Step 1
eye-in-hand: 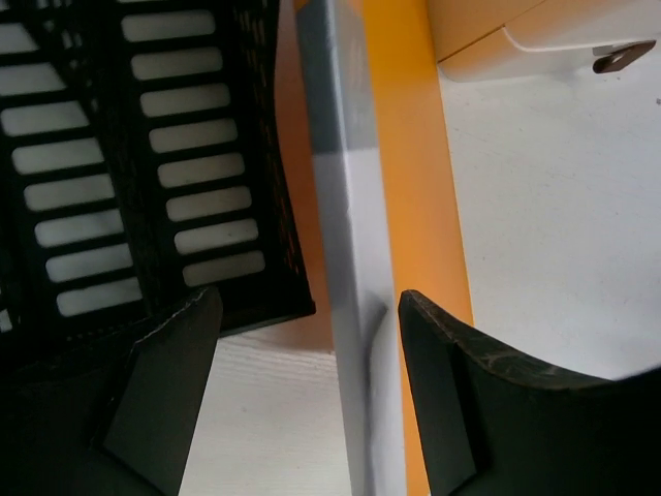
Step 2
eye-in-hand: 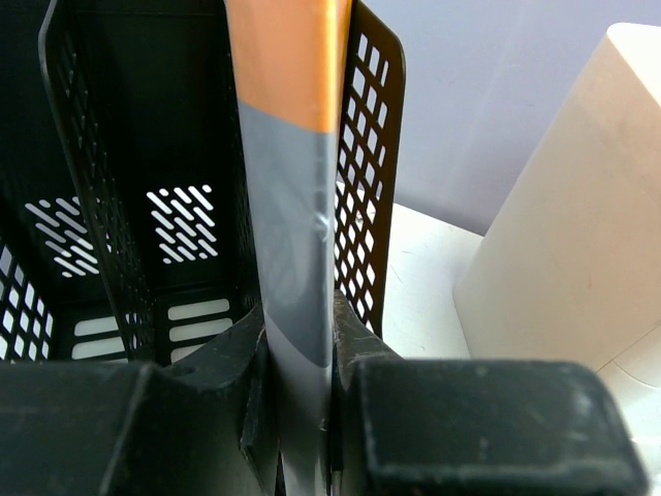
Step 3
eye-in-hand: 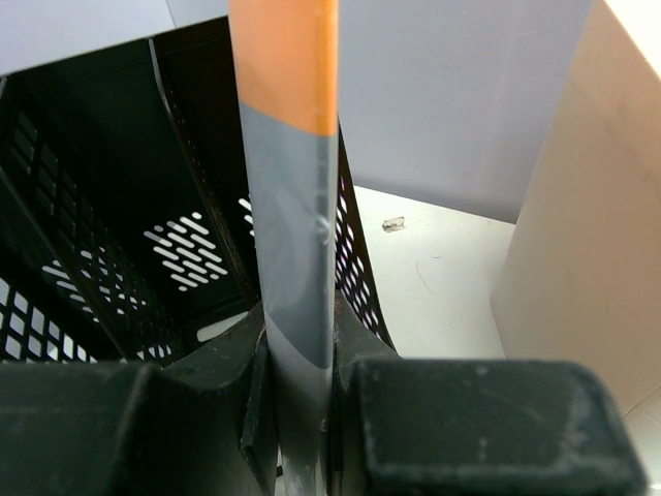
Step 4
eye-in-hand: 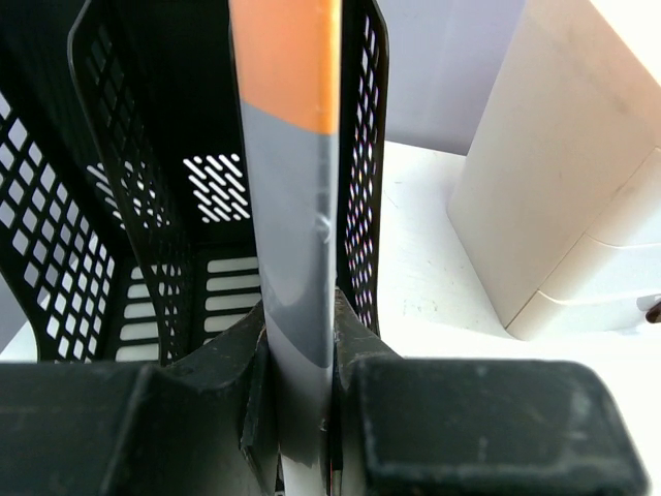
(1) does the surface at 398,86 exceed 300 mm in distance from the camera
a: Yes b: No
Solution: a
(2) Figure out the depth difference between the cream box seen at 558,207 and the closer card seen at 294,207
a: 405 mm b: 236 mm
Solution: b
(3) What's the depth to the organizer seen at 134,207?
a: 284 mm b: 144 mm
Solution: a
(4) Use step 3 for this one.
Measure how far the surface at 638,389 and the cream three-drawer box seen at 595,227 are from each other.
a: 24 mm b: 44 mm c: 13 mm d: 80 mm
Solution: d
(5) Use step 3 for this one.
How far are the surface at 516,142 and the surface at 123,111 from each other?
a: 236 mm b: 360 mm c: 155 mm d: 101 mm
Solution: b
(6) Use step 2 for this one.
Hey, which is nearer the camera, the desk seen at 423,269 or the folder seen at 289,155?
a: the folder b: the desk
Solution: a
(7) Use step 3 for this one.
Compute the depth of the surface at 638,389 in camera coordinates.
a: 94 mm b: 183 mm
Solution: b
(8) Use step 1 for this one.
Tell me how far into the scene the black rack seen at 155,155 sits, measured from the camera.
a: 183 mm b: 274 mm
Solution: b
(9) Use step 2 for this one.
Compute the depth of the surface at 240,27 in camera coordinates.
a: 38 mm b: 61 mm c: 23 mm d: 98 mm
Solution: b
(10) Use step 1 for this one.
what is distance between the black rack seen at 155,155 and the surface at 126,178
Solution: 25 mm
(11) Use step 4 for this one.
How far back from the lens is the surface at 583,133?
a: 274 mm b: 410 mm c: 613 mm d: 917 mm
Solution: a
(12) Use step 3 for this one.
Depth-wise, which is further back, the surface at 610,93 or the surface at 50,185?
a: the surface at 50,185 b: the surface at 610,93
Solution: a
